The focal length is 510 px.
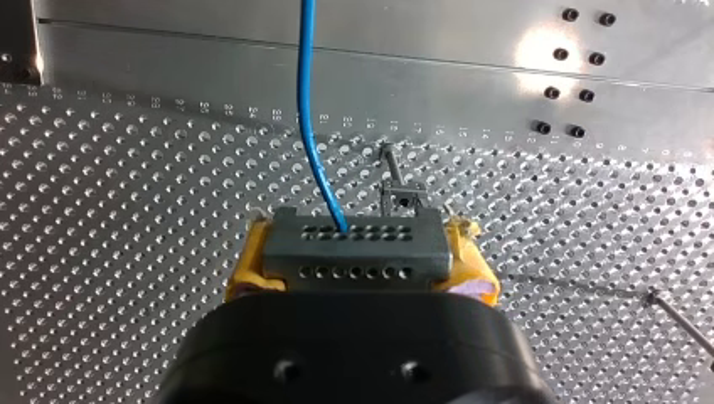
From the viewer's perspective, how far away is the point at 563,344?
54.5cm

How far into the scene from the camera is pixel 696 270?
0.512 m

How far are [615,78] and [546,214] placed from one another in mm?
134

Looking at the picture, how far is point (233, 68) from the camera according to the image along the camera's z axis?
0.432 meters

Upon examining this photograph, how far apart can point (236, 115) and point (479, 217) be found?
245 millimetres

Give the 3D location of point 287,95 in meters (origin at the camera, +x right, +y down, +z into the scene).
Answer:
(-0.063, -0.106, 0.442)

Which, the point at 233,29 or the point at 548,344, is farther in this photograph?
the point at 548,344

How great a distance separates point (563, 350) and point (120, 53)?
1.706 feet

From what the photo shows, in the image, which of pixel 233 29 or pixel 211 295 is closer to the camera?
pixel 233 29

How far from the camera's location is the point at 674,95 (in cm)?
44.5

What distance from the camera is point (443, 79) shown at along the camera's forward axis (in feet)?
1.439

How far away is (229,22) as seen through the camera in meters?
0.418

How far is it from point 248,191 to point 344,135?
10.5 cm

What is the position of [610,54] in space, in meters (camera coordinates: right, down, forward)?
(0.213, -0.137, 0.432)

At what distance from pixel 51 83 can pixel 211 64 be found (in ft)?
0.456

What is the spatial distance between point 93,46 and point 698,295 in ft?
2.033

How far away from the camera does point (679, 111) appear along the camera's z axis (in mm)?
450

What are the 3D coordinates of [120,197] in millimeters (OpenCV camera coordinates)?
(-222, -17, 474)

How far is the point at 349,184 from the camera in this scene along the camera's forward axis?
1.558 feet

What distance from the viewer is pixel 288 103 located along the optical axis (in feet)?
1.460
